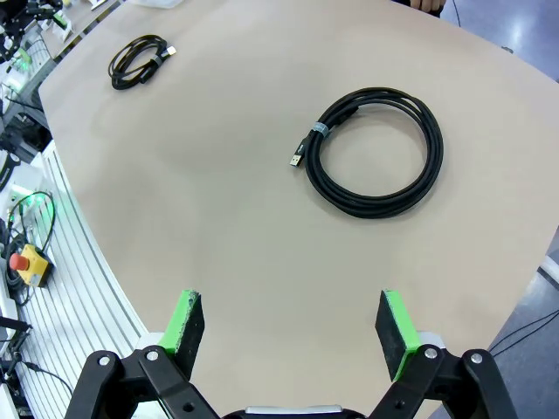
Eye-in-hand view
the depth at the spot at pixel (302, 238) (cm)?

31.9 centimetres.

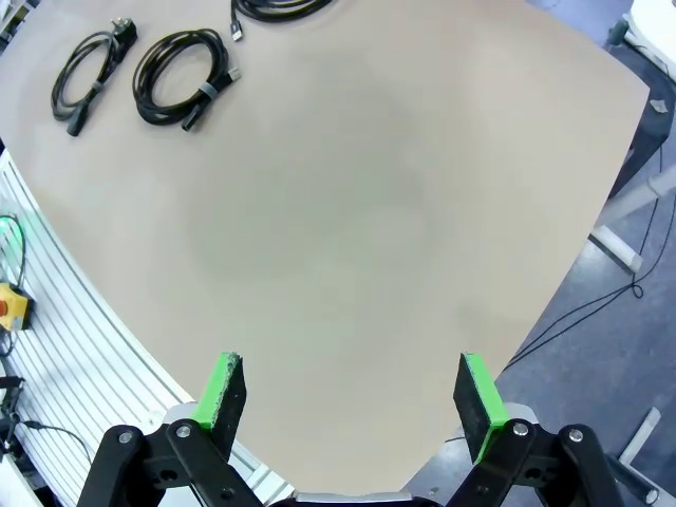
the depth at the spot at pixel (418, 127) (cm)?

35.5 centimetres.

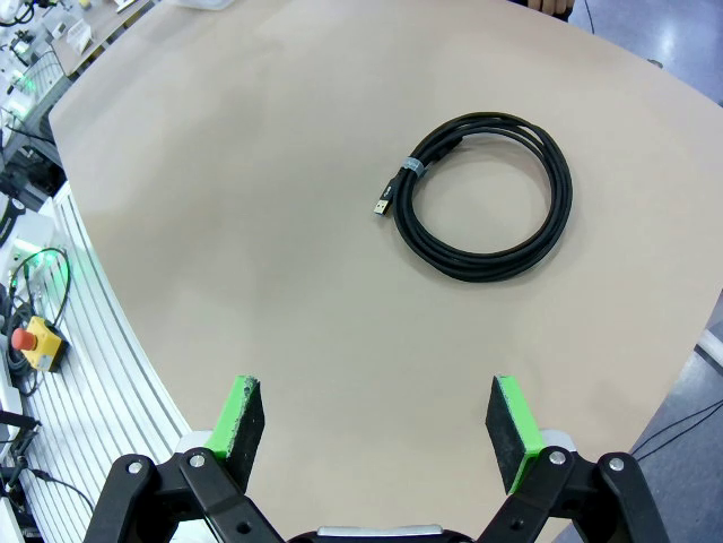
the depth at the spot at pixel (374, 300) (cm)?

32.5 centimetres.

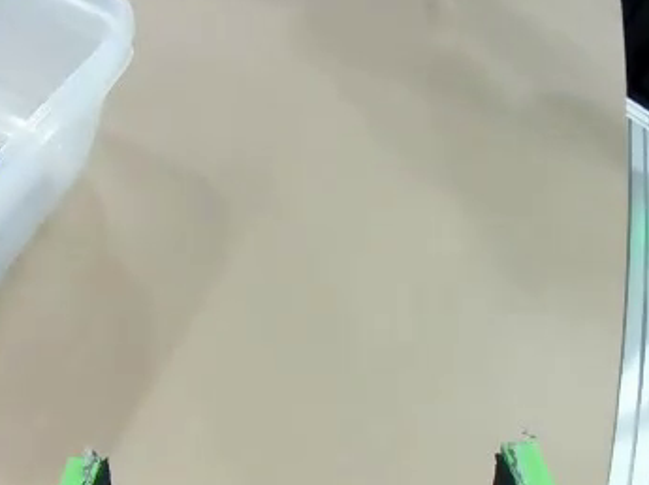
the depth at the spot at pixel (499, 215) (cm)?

53.0 centimetres.

